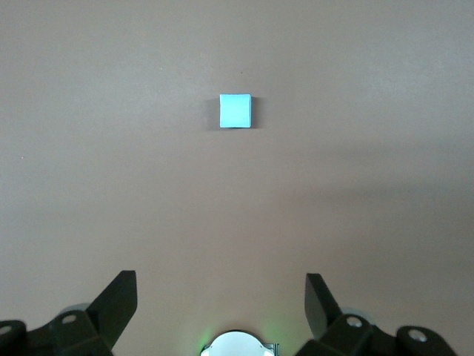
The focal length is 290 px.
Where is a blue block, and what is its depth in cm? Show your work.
Pixel: (235, 110)
Edge pixels: (235, 94), (235, 127)
Apparent span = 127 − 94 = 33 px
Physical span ≈ 6.2 cm
Depth = focal length × physical span ÷ apparent span = 290 × 6.2 ÷ 33 = 54.5 cm
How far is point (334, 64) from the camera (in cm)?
56.7
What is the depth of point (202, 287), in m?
0.698
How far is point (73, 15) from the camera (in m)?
0.575
